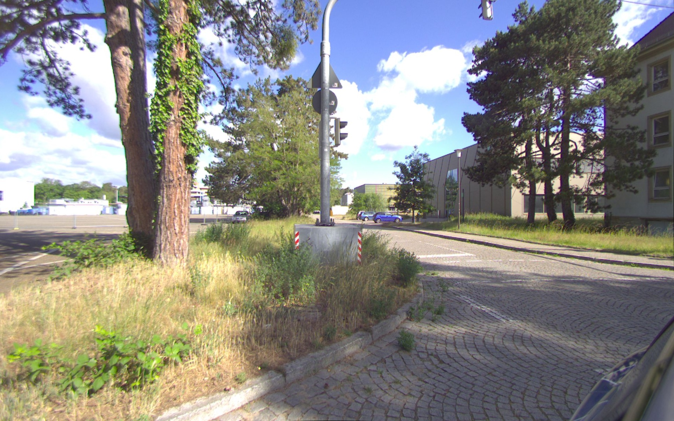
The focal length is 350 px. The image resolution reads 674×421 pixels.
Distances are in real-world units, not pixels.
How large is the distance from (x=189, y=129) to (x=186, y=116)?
0.84ft

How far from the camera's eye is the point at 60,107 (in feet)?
38.2

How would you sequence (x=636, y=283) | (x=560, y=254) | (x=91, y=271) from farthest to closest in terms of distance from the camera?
1. (x=560, y=254)
2. (x=636, y=283)
3. (x=91, y=271)

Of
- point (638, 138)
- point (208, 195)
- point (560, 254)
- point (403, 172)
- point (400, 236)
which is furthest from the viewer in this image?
point (208, 195)

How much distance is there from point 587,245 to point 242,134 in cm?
3798

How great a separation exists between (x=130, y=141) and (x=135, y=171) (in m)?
0.63

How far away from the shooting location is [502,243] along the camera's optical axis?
51.0 feet

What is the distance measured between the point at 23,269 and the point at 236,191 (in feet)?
122

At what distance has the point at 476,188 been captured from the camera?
1831 inches

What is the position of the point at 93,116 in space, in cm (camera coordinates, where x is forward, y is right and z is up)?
(1245, -855, 309)

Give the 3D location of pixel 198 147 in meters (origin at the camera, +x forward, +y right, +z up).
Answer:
(7.36, -2.82, 1.20)

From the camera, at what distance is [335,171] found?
3605 cm

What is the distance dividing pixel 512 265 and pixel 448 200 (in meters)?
44.0

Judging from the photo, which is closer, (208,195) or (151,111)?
(151,111)

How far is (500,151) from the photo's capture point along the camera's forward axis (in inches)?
1059

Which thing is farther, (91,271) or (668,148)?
(668,148)

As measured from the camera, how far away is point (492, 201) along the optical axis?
42917 mm

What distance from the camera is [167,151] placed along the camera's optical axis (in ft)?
22.6

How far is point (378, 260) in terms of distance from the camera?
23.8ft

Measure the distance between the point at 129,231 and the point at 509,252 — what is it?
12.1 m

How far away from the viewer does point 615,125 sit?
24017 mm

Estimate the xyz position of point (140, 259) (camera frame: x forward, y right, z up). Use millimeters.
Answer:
(7243, -3992, -1062)
